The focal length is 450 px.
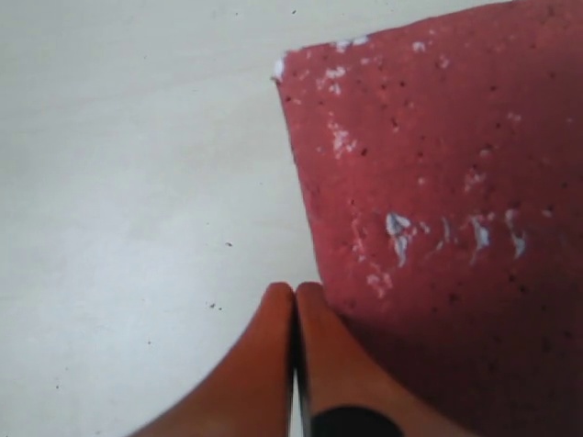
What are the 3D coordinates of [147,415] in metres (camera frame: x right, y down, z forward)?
(-0.061, 0.084, 0.198)

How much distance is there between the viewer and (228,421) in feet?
0.205

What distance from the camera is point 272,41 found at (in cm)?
21.1

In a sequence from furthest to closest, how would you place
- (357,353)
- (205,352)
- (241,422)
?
(205,352) → (357,353) → (241,422)

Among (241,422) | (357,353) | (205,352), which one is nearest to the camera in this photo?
(241,422)

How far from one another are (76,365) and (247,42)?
164mm

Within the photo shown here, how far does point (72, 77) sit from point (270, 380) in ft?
0.627

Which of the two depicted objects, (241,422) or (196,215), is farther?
(196,215)

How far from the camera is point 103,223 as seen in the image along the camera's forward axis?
0.205 m

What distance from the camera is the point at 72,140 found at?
0.207m

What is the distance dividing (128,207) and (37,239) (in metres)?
0.042

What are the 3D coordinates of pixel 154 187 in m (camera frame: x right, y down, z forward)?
(-0.062, -0.014, 0.206)

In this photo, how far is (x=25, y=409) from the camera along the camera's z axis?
0.651 ft

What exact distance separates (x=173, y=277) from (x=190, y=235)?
2.0cm

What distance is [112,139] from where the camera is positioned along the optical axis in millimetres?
208

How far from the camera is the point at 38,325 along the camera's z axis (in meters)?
0.201

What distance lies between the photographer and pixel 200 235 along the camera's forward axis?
20.4cm

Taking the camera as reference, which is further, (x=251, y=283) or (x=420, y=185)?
(x=251, y=283)

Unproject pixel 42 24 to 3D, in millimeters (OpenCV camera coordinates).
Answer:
(-118, -92, 212)

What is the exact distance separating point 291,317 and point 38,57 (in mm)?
191

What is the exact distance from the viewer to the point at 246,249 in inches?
8.01

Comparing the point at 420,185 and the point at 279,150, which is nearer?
the point at 420,185

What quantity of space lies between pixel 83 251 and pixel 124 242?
18 millimetres
